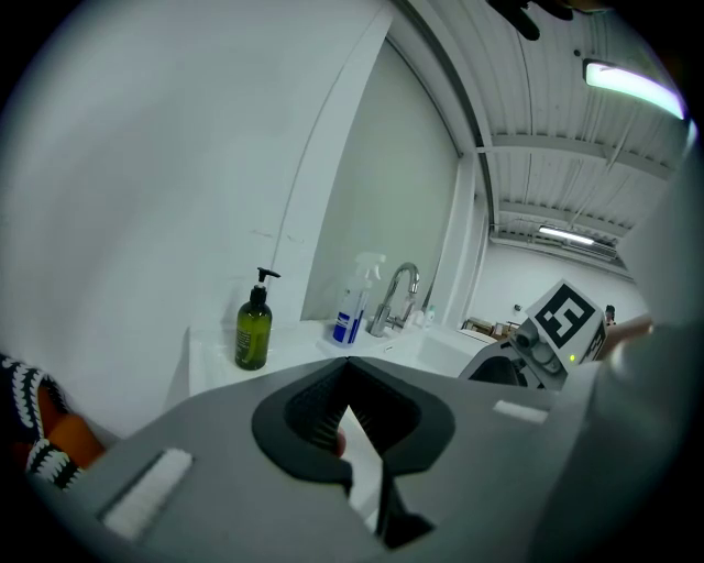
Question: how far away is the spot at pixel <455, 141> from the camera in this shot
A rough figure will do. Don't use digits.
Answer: one hundred thirty-five centimetres

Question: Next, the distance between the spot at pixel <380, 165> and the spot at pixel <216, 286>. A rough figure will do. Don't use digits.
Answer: eighty-two centimetres

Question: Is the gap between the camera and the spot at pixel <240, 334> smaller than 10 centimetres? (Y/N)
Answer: N

